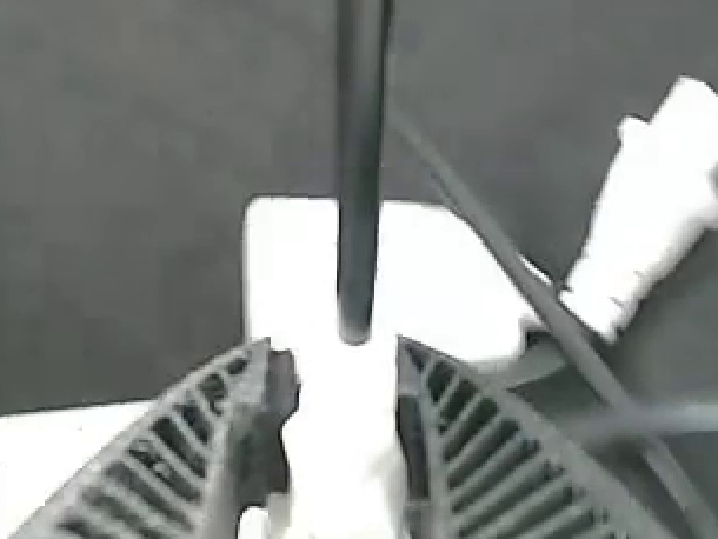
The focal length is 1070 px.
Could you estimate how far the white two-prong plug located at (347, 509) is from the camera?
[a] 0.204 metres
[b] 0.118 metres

b

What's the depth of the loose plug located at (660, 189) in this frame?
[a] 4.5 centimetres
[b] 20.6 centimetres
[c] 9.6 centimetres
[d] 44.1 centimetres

b

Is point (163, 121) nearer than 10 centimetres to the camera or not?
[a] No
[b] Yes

a

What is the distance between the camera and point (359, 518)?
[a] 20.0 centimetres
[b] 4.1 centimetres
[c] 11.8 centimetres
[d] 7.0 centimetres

c

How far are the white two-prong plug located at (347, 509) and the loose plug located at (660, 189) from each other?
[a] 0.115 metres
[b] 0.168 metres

a

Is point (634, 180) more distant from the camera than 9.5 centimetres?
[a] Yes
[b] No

a

